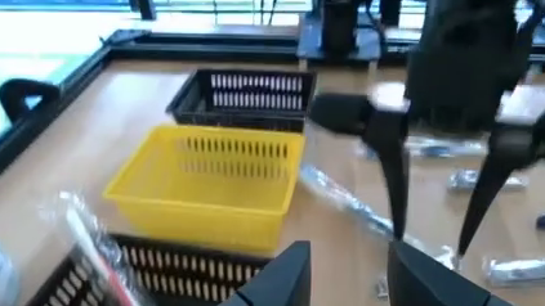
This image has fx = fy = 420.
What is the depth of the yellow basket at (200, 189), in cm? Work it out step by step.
True span ≈ 16.1 cm
Edges: (115, 176), (291, 194)
Span in the image = sqrt((291 - 115)^2 + (194 - 176)^2) = 177 px
Depth = focal length * true span / span in the image = 420 * 16.1 / 177 = 38.2 cm
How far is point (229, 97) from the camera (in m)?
0.53
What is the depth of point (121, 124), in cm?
52.4
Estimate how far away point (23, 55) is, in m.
2.90
